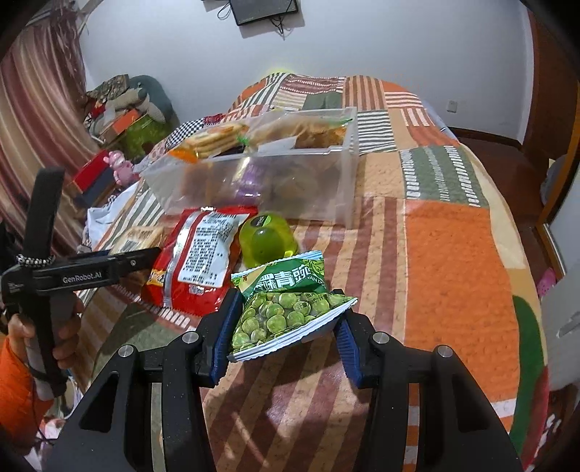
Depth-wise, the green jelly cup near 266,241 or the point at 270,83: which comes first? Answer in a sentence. Comparing how far the green jelly cup near 266,241 and the point at 270,83 are from the camera, the nearer is the green jelly cup near 266,241.
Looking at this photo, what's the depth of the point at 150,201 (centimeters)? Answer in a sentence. The point at 150,201 has a depth from the camera of 33.3 centimeters.
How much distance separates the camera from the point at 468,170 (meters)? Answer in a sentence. The point at 468,170 appears at a camera distance of 0.190 meters.
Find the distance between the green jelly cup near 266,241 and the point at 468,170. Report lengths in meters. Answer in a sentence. The green jelly cup near 266,241 and the point at 468,170 are 0.250 meters apart.
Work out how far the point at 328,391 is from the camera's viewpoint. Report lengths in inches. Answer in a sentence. Measured from the camera, the point at 328,391 is 4.1 inches away.
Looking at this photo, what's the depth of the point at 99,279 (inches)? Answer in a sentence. Looking through the camera, the point at 99,279 is about 4.9 inches away.
